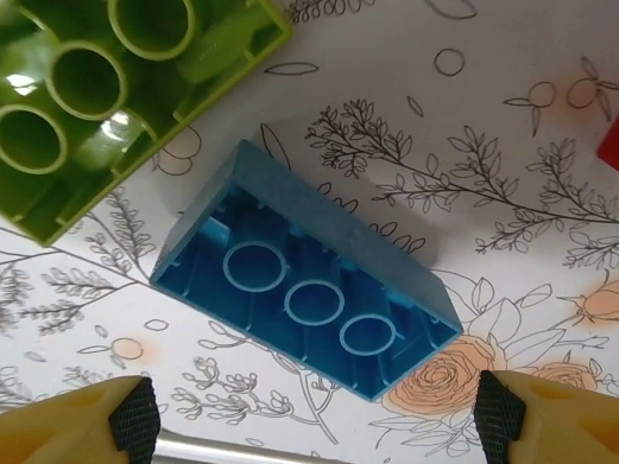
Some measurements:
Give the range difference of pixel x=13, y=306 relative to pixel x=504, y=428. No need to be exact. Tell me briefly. 4 cm farther.
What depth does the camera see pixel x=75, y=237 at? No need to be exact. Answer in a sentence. Pixel x=75, y=237 sits about 12 cm away.
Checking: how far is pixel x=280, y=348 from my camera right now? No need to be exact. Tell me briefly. About 11 cm from the camera.
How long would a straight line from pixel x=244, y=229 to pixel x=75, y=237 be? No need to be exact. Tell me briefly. approx 5 cm
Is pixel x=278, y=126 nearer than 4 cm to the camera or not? no
